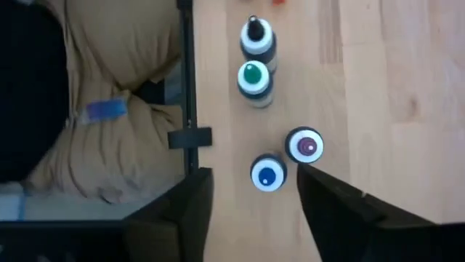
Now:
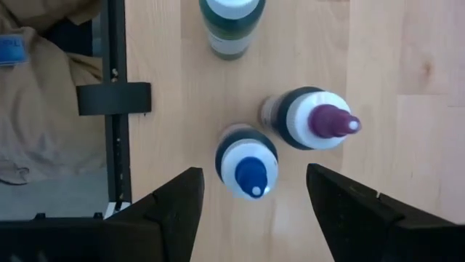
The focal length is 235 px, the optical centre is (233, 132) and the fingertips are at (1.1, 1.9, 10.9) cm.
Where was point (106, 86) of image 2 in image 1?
[184, 130]
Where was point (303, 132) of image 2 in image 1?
[295, 153]
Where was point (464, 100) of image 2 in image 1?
[449, 125]
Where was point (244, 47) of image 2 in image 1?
[268, 102]
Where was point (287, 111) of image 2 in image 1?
[288, 142]
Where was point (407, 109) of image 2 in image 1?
[401, 134]
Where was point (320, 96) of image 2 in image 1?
[301, 133]
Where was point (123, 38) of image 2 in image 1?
[194, 101]
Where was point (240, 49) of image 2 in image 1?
[266, 103]
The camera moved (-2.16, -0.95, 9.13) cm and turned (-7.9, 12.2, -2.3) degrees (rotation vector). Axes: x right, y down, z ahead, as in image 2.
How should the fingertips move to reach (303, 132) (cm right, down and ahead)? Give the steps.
Match in image 1: (295, 153)
Lens distortion: small
Corrected for the turn = (295, 153) rotated by (7.9, -12.2, 2.3) degrees = (243, 122)
Shift in x = 243 - 303 = -60 px
Pixels from centre = 243 - 233 = 10 px
Depth = (focal length * move right - pixels from centre * move ahead) / shift = (235 * (-2.16) - 10 * 9.13) / (-60) = (-507.6 - 91.3) / (-60) = -598.9 / (-60) = 10.0 cm
Right of the camera = (x - centre x) * depth / focal length = (303 - 233) * 10.0 / 235 = 3.0 cm
Down from the camera = (y - centre y) * depth / focal length = (132 - 132) * 10.0 / 235 = 0.0 cm
From the fingertips = (right, down, depth) - fingertips = (3.0, 0.0, 10.0) - (1.1, 1.9, 10.9) = (1.9, -1.9, -0.9) cm
Between the fingers? no
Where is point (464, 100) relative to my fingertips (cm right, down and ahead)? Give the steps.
Match in image 1: (449, 125)
Lens distortion: small
Corrected for the turn = (449, 125) rotated by (7.9, -12.2, 2.3) degrees = (373, 102)
Shift in x = 373 - 464 = -91 px
Pixels from centre = 373 - 233 = 140 px
Depth = (focal length * move right - pixels from centre * move ahead) / shift = (235 * (-2.16) - 140 * 9.13) / (-91) = (-507.6 - 1278.2) / (-91) = -1785.8 / (-91) = 19.6 cm
Right of the camera: about 19.5 cm
Down from the camera: about -2.7 cm
From the fingertips = (right, down, depth) - fingertips = (19.5, -2.7, 19.6) - (1.1, 1.9, 10.9) = (18.4, -4.6, 8.7) cm
Between the fingers? no
